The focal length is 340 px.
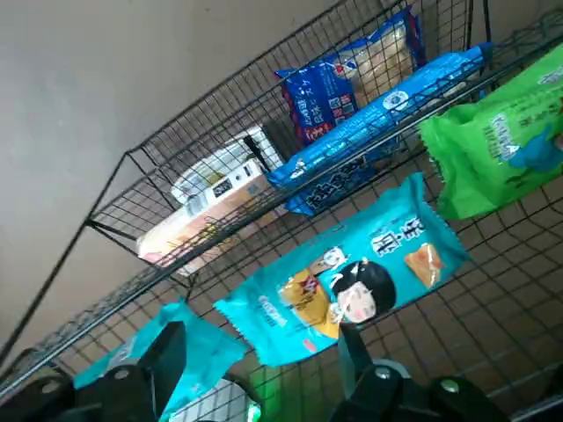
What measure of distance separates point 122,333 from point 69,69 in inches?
18.00

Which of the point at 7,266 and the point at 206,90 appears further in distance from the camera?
the point at 7,266

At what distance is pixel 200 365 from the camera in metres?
0.188

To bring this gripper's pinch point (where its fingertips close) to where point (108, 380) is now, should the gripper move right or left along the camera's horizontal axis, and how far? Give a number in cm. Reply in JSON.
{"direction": "left", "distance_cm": 4.2}

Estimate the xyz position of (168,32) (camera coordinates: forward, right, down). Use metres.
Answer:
(0.466, -0.157, -0.248)

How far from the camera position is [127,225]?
56.1 cm

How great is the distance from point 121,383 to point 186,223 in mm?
256

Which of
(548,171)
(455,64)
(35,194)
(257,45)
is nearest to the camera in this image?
(548,171)

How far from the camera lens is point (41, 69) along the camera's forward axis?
47.9cm

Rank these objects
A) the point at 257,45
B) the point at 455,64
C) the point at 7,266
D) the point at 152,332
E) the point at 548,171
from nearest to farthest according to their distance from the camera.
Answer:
the point at 548,171
the point at 152,332
the point at 455,64
the point at 257,45
the point at 7,266

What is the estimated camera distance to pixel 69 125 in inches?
19.92

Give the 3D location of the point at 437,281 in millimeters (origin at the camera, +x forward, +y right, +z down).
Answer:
(163, 75, 33)

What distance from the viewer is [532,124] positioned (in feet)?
0.431

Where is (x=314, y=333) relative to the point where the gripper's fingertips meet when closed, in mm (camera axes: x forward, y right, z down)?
(13, 24, 6)

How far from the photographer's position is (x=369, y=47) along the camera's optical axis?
427 mm

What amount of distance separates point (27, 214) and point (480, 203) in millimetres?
645

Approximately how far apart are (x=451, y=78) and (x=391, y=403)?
28.7cm

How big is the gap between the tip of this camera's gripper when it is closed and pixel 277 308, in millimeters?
13

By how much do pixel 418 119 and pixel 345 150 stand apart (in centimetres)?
17.7

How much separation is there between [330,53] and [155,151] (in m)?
0.293

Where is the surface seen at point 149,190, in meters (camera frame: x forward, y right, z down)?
(0.542, -0.212, -0.035)

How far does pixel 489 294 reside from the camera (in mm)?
615

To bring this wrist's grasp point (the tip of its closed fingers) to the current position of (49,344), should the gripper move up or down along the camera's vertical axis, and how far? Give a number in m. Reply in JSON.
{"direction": "down", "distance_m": 0.022}

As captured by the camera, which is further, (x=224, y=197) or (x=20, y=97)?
(x=20, y=97)

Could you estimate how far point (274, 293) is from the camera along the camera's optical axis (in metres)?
0.163

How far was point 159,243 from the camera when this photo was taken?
352 mm

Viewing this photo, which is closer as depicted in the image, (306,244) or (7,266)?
(306,244)
